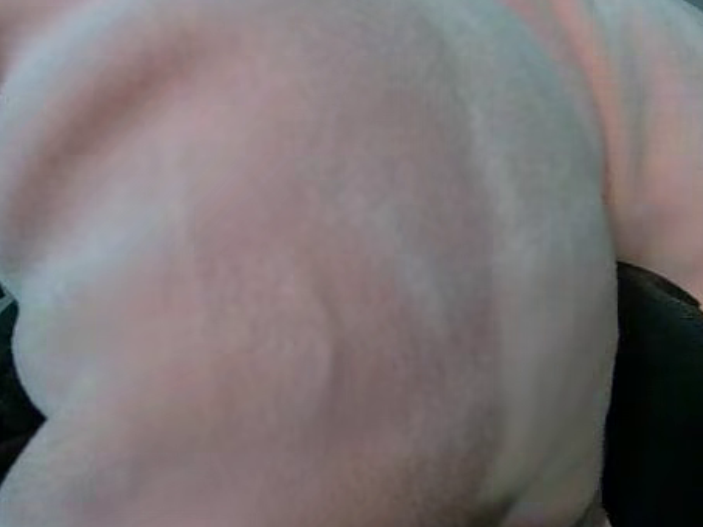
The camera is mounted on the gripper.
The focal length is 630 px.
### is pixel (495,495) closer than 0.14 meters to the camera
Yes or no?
yes

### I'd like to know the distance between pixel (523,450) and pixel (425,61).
Just about 0.039 meters.

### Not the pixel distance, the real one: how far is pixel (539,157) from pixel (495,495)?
Around 0.033 meters, point to point.

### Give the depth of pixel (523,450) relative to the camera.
About 0.065 meters from the camera.

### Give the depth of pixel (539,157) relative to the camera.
Estimated at 0.064 meters.

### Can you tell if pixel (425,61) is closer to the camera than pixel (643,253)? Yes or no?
yes

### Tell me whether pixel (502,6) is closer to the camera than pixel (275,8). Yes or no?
no

